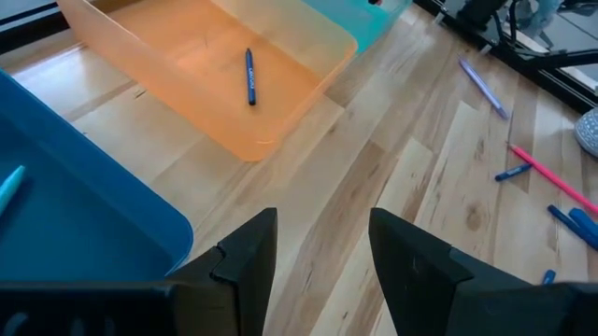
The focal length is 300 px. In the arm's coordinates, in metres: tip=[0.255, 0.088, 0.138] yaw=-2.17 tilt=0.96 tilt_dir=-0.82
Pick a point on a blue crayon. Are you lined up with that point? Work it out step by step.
Blue crayon: at (15, 177)
Where the gripper would land if lowered vertically: (254, 299)
Offset right in the image ≈ -0.184 m
Offset up in the image ≈ 0.071 m
Image right, in the arm's axes = (cos(yaw), sin(yaw)) = (cos(-2.17), sin(-2.17)) = (-0.564, -0.826)
Image up, in the arm's axes = (-sin(yaw), cos(yaw)) = (0.826, -0.564)
Move = offset right × image right + offset up × image up = -0.184 × (-0.564, -0.826) + 0.071 × (0.826, -0.564) = (0.162, 0.112) m
New position = tip + move = (0.255, 0.088) + (0.162, 0.112) = (0.417, 0.200) m
Length of the move = √(0.162² + 0.112²) = 0.197 m
Lined up (within 0.02 m)? 0.197 ≥ 0.02, so no
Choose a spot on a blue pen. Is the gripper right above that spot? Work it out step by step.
Blue pen: at (248, 52)
Where the gripper would land if lowered vertically: (254, 299)
Offset right in the image ≈ -0.033 m
Offset up in the image ≈ 0.279 m
Image right, in the arm's axes = (cos(yaw), sin(yaw)) = (cos(-2.17), sin(-2.17)) = (-0.564, -0.826)
Image up, in the arm's axes = (-sin(yaw), cos(yaw)) = (0.826, -0.564)
Move = offset right × image right + offset up × image up = -0.033 × (-0.564, -0.826) + 0.279 × (0.826, -0.564) = (0.249, -0.130) m
New position = tip + move = (0.255, 0.088) + (0.249, -0.130) = (0.504, -0.042) m
Length of the move = √(0.249² + (-0.130)²) = 0.281 m
Lined up (within 0.02 m)? 0.281 ≥ 0.02, so no
